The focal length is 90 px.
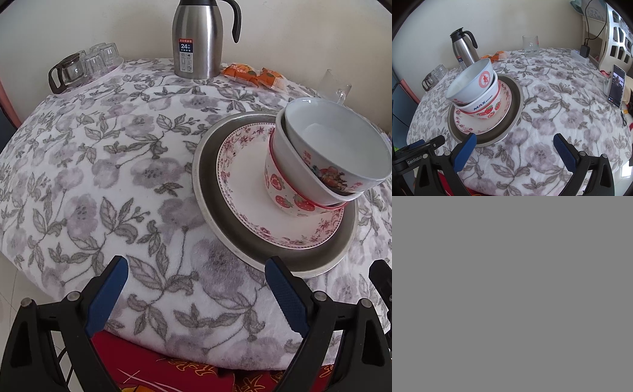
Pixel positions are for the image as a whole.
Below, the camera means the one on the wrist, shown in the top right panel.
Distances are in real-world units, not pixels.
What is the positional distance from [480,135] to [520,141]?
9.7 centimetres

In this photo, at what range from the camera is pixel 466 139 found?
0.274 feet

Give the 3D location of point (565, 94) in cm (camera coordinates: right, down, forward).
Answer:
(16.2, -3.6, 26.1)

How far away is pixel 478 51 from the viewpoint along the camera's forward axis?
1.782ft

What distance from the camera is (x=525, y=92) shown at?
11.64 inches

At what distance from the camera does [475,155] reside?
20.7 centimetres

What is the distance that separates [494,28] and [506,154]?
2.144 feet

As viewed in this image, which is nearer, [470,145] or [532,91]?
[470,145]

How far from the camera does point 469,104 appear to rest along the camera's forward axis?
5.72 inches

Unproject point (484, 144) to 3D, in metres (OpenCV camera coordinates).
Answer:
(-0.060, 0.076, 0.168)

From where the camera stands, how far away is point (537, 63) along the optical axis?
0.382 m

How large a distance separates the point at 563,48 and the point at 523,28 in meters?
0.285

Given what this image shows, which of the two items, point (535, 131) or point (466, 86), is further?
point (535, 131)

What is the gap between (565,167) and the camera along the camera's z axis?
0.151m

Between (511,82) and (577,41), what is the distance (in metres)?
0.635

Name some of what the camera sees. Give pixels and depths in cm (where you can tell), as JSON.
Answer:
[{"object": "power strip", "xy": [579, 57], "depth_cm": 35.2}, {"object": "glass mug", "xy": [530, 45]}, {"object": "red emblem", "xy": [484, 79], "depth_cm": 13.5}, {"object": "pink-flowered plate", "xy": [464, 125], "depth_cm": 22.3}, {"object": "propped phone", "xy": [616, 89]}, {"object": "steel thermos jug", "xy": [464, 48], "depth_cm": 37.9}]

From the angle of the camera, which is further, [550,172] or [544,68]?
[544,68]

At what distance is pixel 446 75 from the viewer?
0.561 metres
